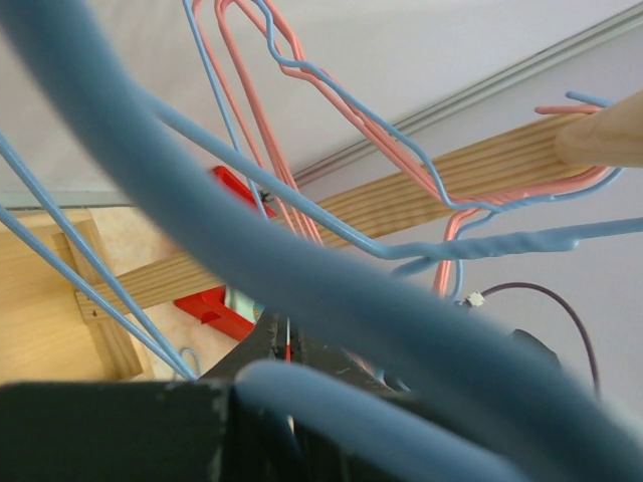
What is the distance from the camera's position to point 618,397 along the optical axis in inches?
32.76

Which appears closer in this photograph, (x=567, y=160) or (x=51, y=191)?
(x=567, y=160)

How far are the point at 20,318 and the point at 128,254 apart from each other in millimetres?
193

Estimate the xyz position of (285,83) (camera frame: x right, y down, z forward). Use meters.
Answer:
(-0.050, -0.217, 0.598)

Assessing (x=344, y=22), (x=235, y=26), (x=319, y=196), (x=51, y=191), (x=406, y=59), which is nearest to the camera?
(x=235, y=26)

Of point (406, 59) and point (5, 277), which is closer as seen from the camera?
point (5, 277)

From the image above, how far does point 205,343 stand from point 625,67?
0.909 metres

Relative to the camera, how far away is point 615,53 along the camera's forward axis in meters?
0.842

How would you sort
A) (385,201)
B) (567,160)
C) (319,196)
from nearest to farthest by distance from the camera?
(567,160), (385,201), (319,196)

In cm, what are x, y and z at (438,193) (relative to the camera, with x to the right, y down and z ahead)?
(8.3, -3.4, 31.7)

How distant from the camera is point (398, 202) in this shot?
36.4 centimetres

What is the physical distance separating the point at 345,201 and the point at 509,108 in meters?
0.684

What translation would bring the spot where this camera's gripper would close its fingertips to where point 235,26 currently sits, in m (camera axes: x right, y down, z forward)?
(-0.077, -0.238, 0.286)

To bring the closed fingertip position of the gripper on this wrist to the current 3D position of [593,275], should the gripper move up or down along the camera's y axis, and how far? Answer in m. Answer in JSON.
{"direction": "down", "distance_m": 0.047}

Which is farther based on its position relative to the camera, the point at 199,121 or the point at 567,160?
the point at 199,121

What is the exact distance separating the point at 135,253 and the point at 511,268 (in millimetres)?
732

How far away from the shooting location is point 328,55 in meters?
0.543

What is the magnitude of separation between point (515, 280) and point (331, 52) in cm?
62.8

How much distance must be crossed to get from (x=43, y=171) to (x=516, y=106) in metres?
0.857

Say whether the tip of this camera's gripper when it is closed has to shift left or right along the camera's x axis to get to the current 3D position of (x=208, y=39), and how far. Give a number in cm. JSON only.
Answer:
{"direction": "left", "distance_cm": 10.6}

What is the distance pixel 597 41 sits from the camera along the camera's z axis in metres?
0.843

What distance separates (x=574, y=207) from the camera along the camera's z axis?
880 millimetres

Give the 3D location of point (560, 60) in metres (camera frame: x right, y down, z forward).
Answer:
(0.460, -0.350, 0.870)

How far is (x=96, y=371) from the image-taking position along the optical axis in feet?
1.708

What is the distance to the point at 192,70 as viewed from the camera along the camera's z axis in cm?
47.0

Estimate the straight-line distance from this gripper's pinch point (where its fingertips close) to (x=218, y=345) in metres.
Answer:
0.636

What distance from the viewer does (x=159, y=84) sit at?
1.531ft
